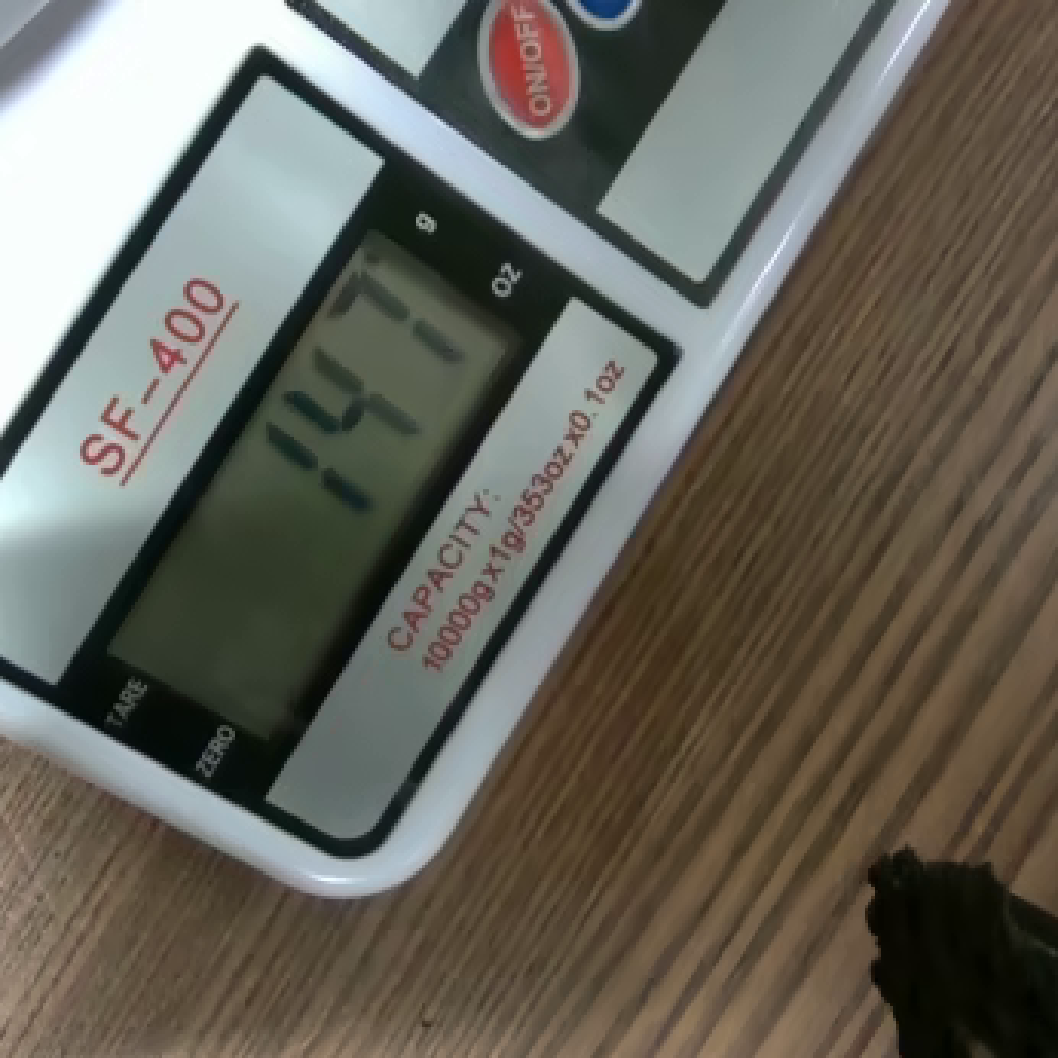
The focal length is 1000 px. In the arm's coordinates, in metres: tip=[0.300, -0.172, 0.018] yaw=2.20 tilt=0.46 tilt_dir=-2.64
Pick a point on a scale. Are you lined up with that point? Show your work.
Scale: at (172, 402)
Where the gripper would land: (427, 859)
Error right in the image ≈ -0.026 m
Error up in the image ≈ 0.049 m
Image right, in the arm's axes = (cos(yaw), sin(yaw)) = (cos(2.20), sin(2.20)) = (-0.589, 0.808)
Image up, in the arm's axes = (-sin(yaw), cos(yaw)) = (-0.808, -0.589)
Move = error right * image right + error up * image up = -0.026 * (-0.589, 0.808) + 0.049 * (-0.808, -0.589) = (-0.024, -0.050) m
New position = tip + move = (0.300, -0.172) + (-0.024, -0.050) = (0.276, -0.222) m
Length of the move = sqrt((-0.024)^2 + (-0.050)^2) = 0.055 m
Lined up (within 0.02 m)? 0.055 >= 0.02, so no
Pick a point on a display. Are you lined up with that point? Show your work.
Display: at (362, 417)
Where the gripper would land: (427, 859)
Error right in the image ≈ -0.007 m
Error up in the image ≈ 0.047 m
Image right, in the arm's axes = (cos(yaw), sin(yaw)) = (cos(2.20), sin(2.20)) = (-0.589, 0.808)
Image up, in the arm's axes = (-sin(yaw), cos(yaw)) = (-0.808, -0.589)
Move = error right * image right + error up * image up = -0.007 * (-0.589, 0.808) + 0.047 * (-0.808, -0.589) = (-0.034, -0.033) m
New position = tip + move = (0.300, -0.172) + (-0.034, -0.033) = (0.266, -0.205) m
Length of the move = sqrt((-0.034)^2 + (-0.033)^2) = 0.047 m
Lined up (within 0.02 m)? 0.047 >= 0.02, so no
